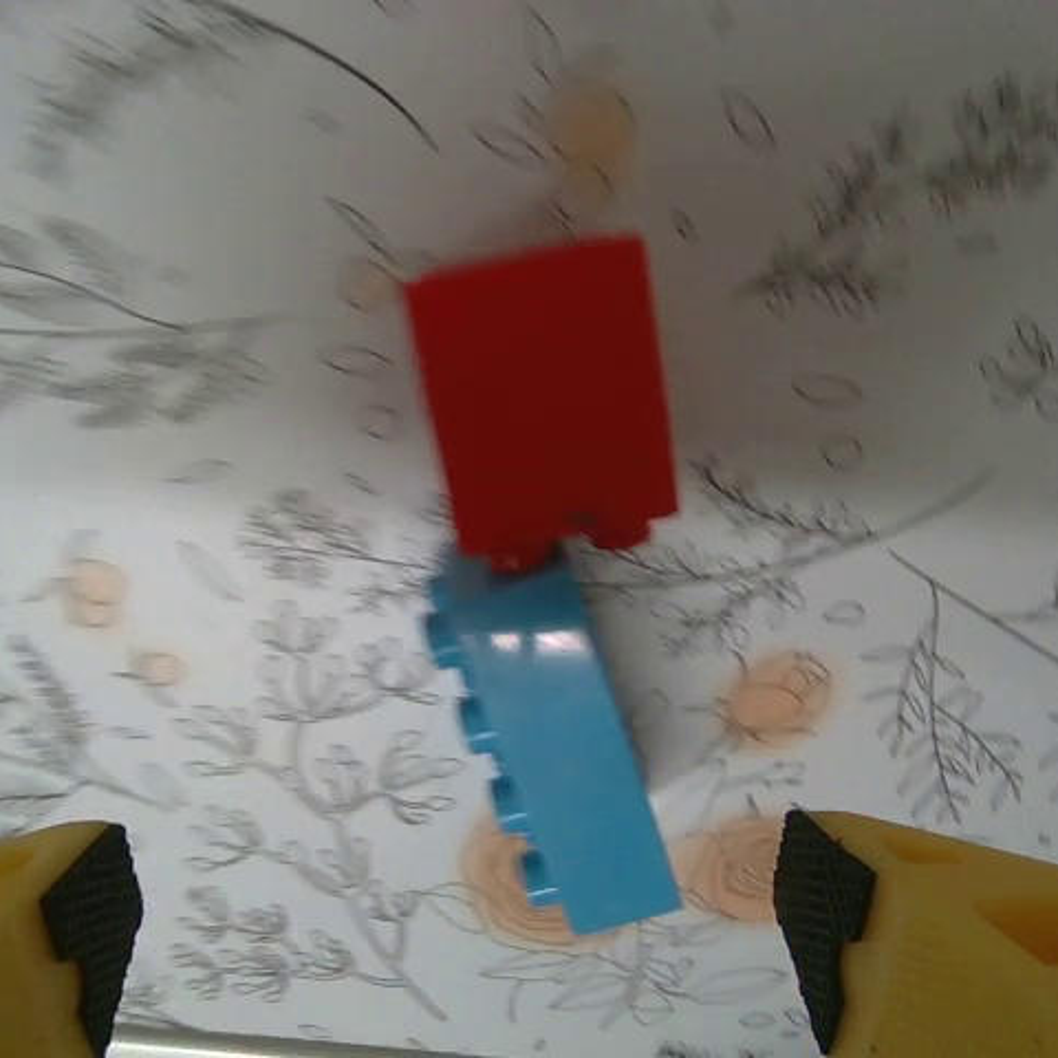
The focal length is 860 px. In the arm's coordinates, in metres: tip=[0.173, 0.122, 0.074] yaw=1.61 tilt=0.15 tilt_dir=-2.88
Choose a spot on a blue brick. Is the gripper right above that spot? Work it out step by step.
Blue brick: at (554, 761)
Where the gripper would land: (459, 697)
Error right in the picture ≈ 0.015 m
Error up in the picture ≈ -0.011 m
Picture right, in the arm's axes = (cos(yaw), sin(yaw)) = (cos(1.61), sin(1.61)) = (-0.039, 0.999)
Picture up, in the arm's axes = (-sin(yaw), cos(yaw)) = (-0.999, -0.039)
Move = error right × picture right + error up × picture up = 0.015 × (-0.039, 0.999) + (-0.011) × (-0.999, -0.039) = (0.010, 0.015) m
Goal = tip + move = (0.173, 0.122) + (0.010, 0.015) = (0.183, 0.137) m
Distance to move = √(0.010² + 0.015²) = 0.018 m
Lined up (within 0.02 m)? 0.018 < 0.02, so yes
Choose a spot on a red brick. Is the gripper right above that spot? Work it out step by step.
Red brick: at (541, 391)
Where the gripper would land: (459, 697)
Error right in the picture ≈ 0.012 m
Error up in the picture ≈ 0.046 m
Picture right, in the arm's axes = (cos(yaw), sin(yaw)) = (cos(1.61), sin(1.61)) = (-0.039, 0.999)
Picture up, in the arm's axes = (-sin(yaw), cos(yaw)) = (-0.999, -0.039)
Move = error right × picture right + error up × picture up = 0.012 × (-0.039, 0.999) + 0.046 × (-0.999, -0.039) = (-0.046, 0.010) m
Goal = tip + move = (0.173, 0.122) + (-0.046, 0.010) = (0.127, 0.132) m
Distance to move = √((-0.046)² + 0.010²) = 0.047 m
Lined up (within 0.02 m)? 0.047 ≥ 0.02, so no
